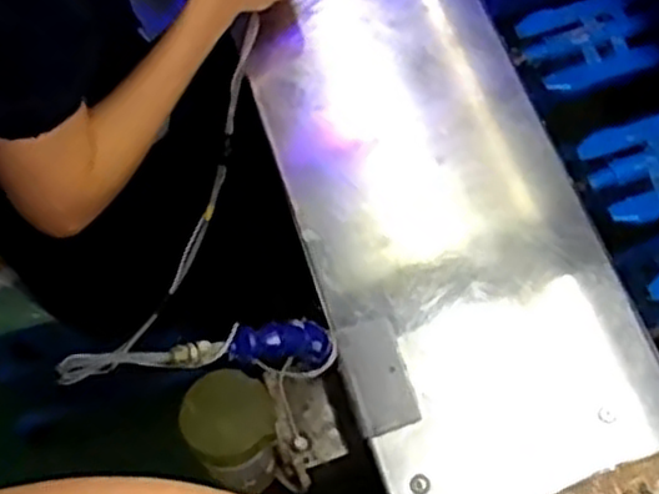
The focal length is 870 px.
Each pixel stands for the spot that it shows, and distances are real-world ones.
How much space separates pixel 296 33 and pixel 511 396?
1.263 ft

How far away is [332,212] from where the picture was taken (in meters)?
0.76

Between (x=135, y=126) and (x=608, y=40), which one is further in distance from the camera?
(x=608, y=40)

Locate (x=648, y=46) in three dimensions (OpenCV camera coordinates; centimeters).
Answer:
(31.1, -19.5, 82.3)

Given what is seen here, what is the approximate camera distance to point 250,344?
0.60 m

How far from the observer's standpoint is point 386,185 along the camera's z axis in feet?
2.49

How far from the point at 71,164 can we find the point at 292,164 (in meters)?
0.19

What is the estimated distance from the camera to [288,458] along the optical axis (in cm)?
72.4

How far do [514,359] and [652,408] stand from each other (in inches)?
4.31

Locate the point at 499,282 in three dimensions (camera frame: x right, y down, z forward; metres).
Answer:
(0.141, 0.029, 0.721)

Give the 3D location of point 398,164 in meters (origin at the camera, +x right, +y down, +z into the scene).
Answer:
(0.062, -0.074, 0.765)

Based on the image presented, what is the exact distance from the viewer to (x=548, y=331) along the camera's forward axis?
0.71 metres

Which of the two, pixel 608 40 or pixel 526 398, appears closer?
pixel 526 398

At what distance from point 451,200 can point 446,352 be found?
0.13 metres

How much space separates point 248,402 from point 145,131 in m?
0.24

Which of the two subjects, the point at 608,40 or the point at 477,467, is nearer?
the point at 477,467

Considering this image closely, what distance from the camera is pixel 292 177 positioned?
773 millimetres

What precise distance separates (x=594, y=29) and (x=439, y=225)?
266 mm

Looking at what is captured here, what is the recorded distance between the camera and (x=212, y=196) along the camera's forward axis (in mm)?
854

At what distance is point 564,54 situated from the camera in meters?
0.82

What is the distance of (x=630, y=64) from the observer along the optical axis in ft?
2.70
